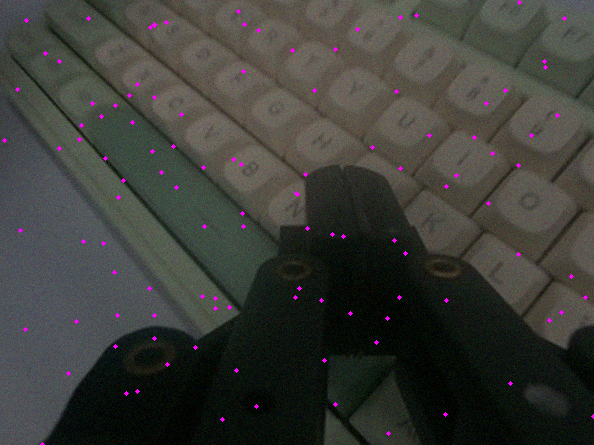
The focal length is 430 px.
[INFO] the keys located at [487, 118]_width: 16 mm.
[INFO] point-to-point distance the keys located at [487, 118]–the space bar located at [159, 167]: 92 mm.
